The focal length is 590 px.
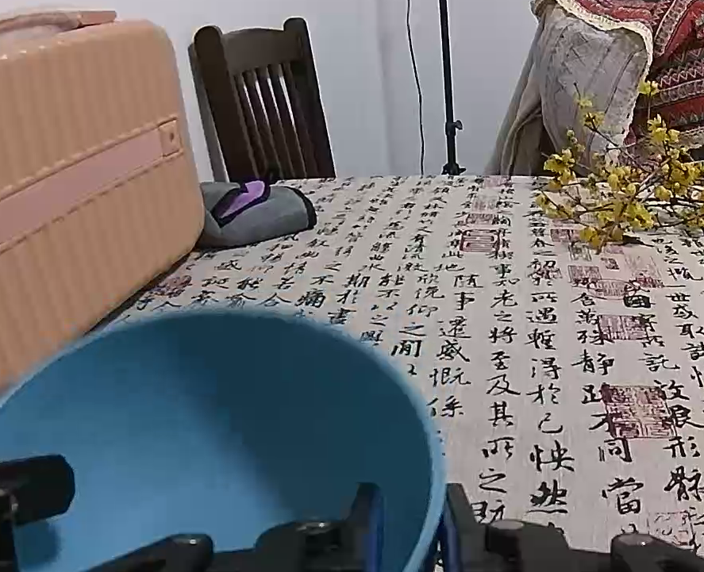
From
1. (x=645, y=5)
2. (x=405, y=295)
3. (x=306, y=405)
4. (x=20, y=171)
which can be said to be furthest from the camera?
(x=645, y=5)

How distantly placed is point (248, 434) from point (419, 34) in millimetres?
1708

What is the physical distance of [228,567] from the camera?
0.085 m

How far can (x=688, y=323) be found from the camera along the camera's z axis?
0.368m

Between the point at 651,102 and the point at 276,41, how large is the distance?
72.9 cm

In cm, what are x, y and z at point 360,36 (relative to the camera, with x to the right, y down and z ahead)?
(1.3, -76.4, 169.7)

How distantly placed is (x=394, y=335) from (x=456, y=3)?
5.127 feet

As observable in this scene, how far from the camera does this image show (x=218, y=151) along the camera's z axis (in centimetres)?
92.5

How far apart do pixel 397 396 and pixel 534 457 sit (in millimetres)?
152

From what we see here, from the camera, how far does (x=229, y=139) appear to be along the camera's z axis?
2.960 ft

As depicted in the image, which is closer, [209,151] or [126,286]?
[126,286]

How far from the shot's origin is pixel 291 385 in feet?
0.608

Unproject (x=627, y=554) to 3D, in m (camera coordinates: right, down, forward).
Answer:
(0.041, 0.040, 0.075)

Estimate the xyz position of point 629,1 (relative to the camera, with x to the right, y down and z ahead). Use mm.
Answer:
(559, -620, 1041)

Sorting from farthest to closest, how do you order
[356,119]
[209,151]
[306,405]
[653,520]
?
[356,119]
[209,151]
[653,520]
[306,405]

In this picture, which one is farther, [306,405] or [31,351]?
[31,351]

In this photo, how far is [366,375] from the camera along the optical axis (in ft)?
0.540

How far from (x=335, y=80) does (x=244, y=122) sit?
691 mm

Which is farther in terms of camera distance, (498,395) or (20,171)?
(20,171)

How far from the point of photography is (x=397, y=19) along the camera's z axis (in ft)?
5.978

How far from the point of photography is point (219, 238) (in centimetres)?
58.0

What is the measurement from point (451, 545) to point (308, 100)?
1.170m

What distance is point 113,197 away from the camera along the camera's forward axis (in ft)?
1.473
